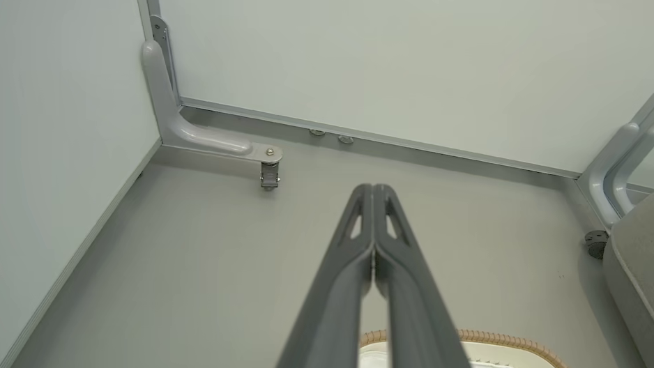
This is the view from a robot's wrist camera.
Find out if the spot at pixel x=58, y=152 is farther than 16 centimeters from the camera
yes
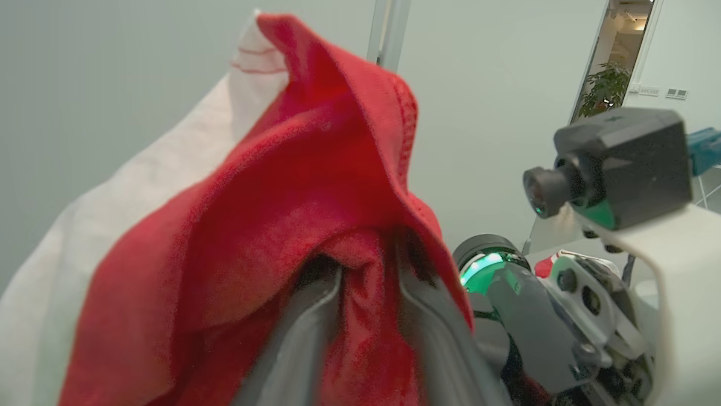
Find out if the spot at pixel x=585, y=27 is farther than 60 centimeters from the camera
yes
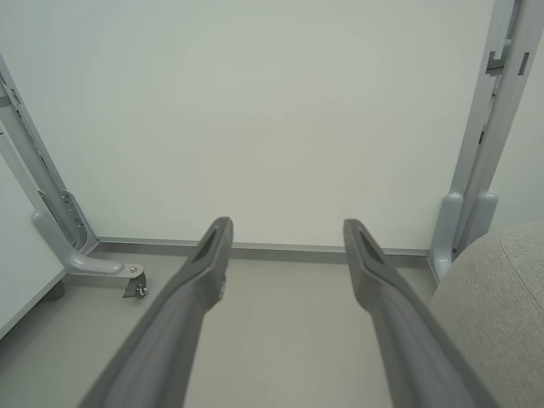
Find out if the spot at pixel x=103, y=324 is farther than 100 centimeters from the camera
no
